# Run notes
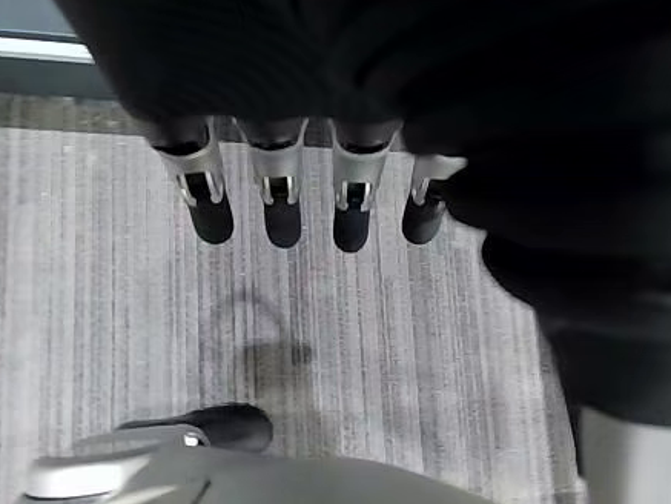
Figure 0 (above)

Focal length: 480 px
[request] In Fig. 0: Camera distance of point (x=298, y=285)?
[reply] about 65.0 cm
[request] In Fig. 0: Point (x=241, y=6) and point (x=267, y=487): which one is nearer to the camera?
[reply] point (x=241, y=6)
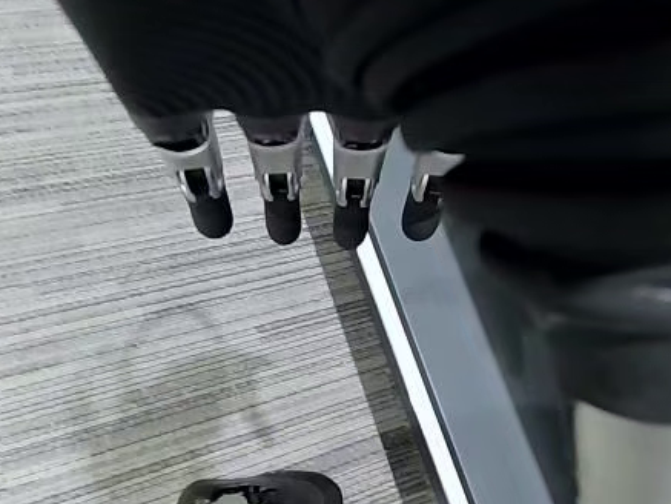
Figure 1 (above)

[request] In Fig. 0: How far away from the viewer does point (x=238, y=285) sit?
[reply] about 63.5 cm
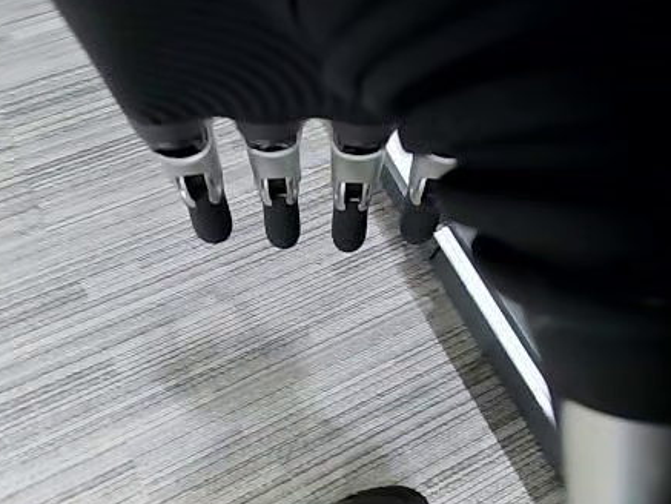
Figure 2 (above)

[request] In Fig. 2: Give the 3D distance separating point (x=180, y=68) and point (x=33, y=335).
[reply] about 69.0 cm
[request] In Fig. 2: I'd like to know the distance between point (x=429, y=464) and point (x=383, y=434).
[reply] about 7.2 cm
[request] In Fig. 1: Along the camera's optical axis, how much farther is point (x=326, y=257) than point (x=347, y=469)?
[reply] about 10.9 cm
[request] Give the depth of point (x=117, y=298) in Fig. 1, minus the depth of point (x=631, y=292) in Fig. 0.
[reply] 56.1 cm
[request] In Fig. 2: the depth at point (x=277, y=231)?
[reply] about 20.9 cm
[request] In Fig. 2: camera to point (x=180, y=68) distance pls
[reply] about 8.3 cm
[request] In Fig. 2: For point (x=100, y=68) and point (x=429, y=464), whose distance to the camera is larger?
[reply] point (x=429, y=464)
